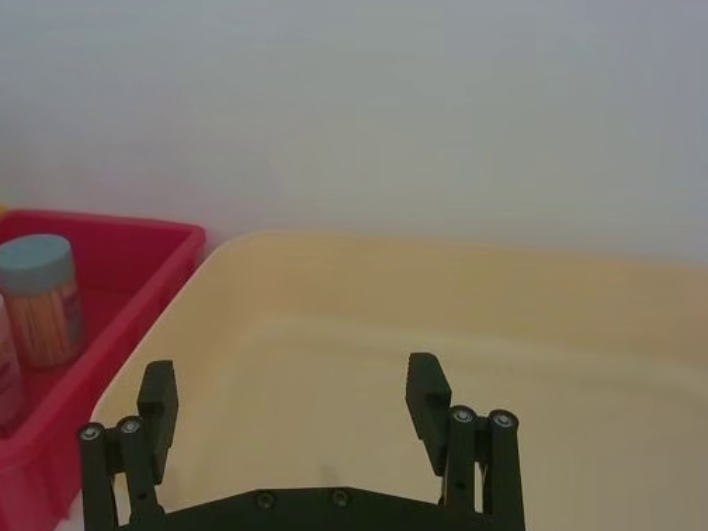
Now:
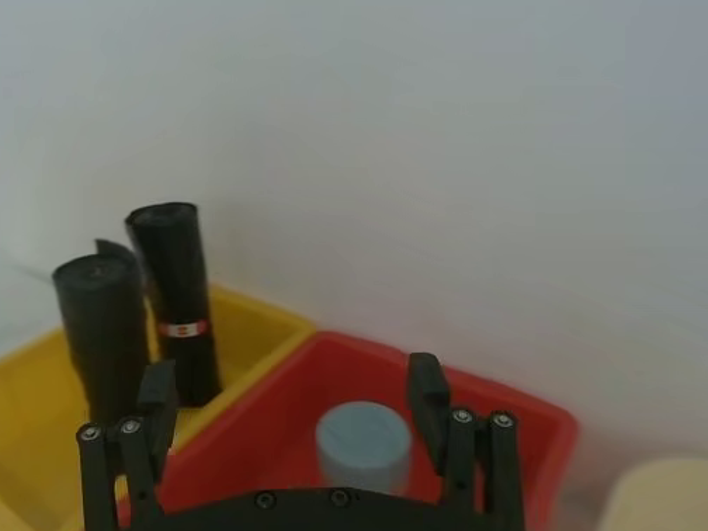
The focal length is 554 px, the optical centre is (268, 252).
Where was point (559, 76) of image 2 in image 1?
out of view
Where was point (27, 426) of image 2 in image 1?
out of view
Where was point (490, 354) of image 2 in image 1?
[143, 199]
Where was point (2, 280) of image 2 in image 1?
out of view
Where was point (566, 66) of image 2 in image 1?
out of view
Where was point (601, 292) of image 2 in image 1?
[203, 131]
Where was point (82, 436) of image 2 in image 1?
on the gripper
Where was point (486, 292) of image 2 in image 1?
[131, 147]
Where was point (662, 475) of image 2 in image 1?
[245, 243]
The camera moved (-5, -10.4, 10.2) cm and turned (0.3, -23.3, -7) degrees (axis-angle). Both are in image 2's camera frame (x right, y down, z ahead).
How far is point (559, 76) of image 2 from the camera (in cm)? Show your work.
Same point in image 1: out of view, so can't triangulate
Estimated depth ≈ 26.6 cm
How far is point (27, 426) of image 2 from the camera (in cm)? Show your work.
Same point in image 1: out of view, so can't triangulate
Estimated depth ≈ 41.0 cm
